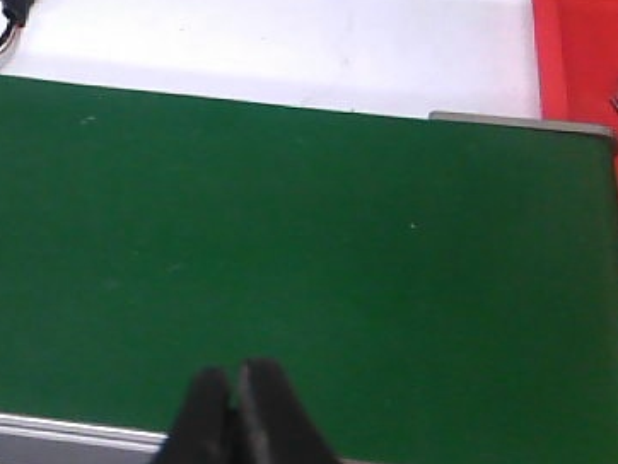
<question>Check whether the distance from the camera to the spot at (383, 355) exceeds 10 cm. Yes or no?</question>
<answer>yes</answer>
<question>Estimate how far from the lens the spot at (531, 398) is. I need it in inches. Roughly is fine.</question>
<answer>Roughly 12 in from the viewpoint.</answer>
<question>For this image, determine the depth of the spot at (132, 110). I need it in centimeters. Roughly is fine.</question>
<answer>I'd estimate 35 cm.</answer>
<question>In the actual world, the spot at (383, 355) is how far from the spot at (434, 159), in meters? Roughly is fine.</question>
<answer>0.09 m or so.</answer>
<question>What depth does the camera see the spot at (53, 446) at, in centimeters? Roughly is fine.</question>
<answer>It's roughly 30 cm from the lens.</answer>
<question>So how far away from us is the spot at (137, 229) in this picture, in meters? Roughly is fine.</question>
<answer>That's 0.32 m.</answer>
